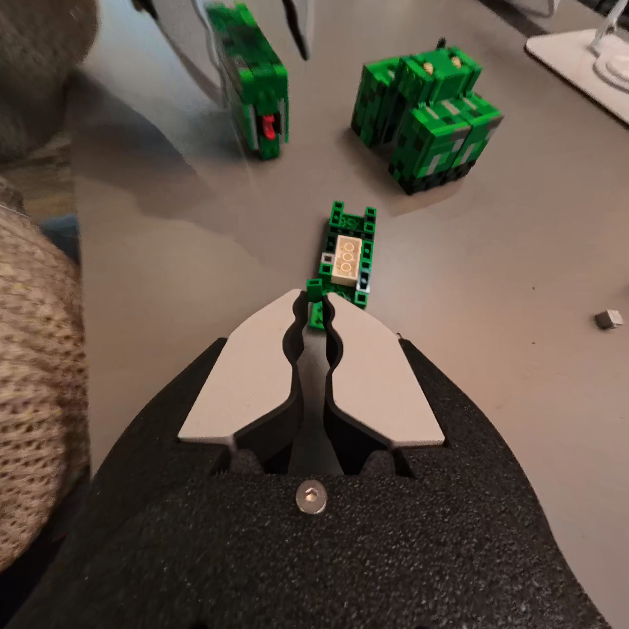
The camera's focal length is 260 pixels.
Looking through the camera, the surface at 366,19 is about 13.9 inches away.
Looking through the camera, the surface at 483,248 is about 8.1 inches away.
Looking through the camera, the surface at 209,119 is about 9.6 inches away.
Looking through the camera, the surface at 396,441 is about 2.5 inches away.
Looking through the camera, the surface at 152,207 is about 7.8 inches away.
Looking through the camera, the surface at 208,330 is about 6.4 inches away.
